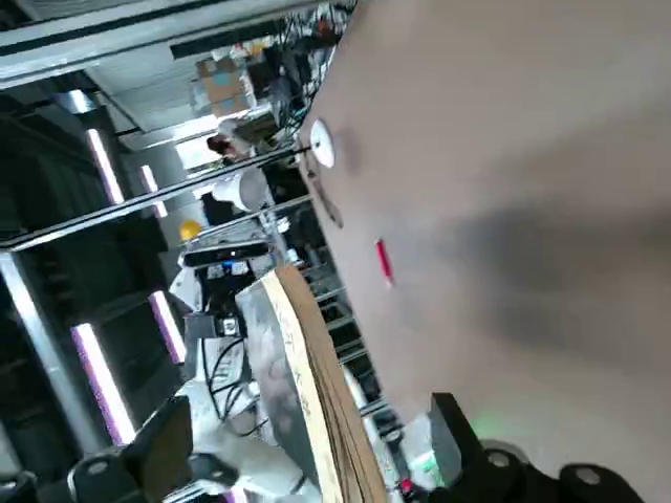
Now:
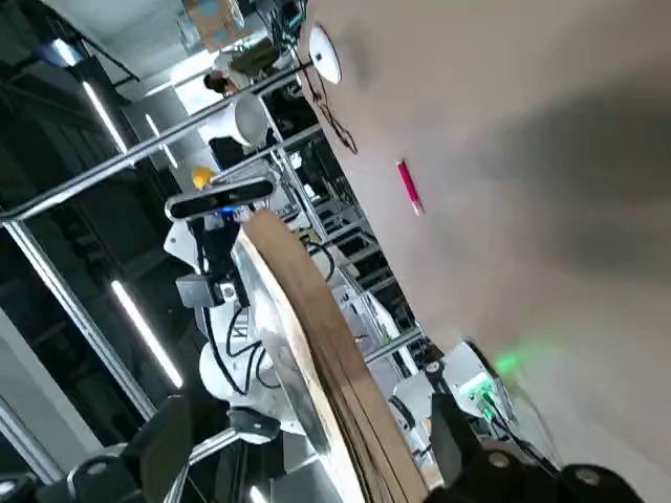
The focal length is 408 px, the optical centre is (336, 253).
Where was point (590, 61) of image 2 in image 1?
[512, 190]
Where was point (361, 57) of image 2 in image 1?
[353, 151]
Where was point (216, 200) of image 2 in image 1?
[220, 255]
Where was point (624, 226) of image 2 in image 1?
[539, 312]
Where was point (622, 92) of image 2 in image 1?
[532, 215]
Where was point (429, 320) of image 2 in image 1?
[394, 391]
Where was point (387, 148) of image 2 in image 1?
[367, 226]
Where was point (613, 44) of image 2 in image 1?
[524, 183]
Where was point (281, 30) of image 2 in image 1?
[288, 117]
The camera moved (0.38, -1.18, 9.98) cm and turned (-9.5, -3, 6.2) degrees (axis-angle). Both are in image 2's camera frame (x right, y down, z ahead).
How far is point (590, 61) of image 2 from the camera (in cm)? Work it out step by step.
Same point in image 1: (512, 190)
Lens distortion: small
With the camera's turn undone = (512, 190) rotated by (9.5, 3, -6.2) degrees = (534, 94)
Disparity in x = 534 - 590 = -56 px
Pixels from centre = 534 - 336 = 198 px
Depth = (focal length * move right - pixels from centre * move ahead) / disparity = (408 * 0.38 - 198 * 9.98) / (-56) = (155.04 - 1976.04) / (-56) = -1821 / (-56) = 32.5 cm
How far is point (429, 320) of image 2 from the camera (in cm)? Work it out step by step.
Same point in image 1: (394, 391)
Lens distortion: small
With the camera's turn undone = (394, 391) rotated by (9.5, 3, -6.2) degrees = (424, 312)
Disparity in y = 312 - 320 = -8 px, too small to triangulate
Depth ≈ 145.6 cm
